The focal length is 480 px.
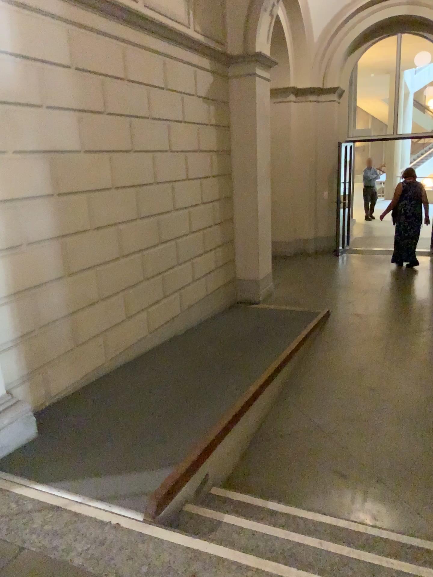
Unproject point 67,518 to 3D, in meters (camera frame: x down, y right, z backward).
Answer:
(1.04, -0.67, -2.16)

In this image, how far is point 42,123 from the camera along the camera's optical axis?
310 centimetres

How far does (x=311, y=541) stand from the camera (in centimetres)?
215

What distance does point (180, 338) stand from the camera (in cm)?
485

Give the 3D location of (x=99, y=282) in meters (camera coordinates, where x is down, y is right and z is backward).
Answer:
(-0.04, -0.93, -3.76)

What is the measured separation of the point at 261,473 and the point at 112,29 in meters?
3.43

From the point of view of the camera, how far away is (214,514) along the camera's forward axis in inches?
91.6

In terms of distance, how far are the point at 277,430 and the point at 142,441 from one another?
113cm

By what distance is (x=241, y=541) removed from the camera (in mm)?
2105

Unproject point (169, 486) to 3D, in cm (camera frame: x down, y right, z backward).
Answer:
(94, -23, -227)

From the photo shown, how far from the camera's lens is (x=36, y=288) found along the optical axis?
3.13 meters

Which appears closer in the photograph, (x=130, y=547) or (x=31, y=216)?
(x=130, y=547)

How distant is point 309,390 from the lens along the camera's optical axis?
4.07m

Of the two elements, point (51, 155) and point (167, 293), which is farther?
point (167, 293)

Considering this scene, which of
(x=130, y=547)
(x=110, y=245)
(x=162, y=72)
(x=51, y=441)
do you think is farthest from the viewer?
(x=162, y=72)

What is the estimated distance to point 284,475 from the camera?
2992 millimetres

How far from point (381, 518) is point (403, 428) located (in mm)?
1033

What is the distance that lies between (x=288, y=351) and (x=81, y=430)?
2019 mm

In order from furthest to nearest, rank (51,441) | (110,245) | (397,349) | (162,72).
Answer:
(397,349) → (162,72) → (110,245) → (51,441)

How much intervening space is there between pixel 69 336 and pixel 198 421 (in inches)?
45.6

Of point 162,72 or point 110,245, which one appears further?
point 162,72

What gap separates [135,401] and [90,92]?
2262mm

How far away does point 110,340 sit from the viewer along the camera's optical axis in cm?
396
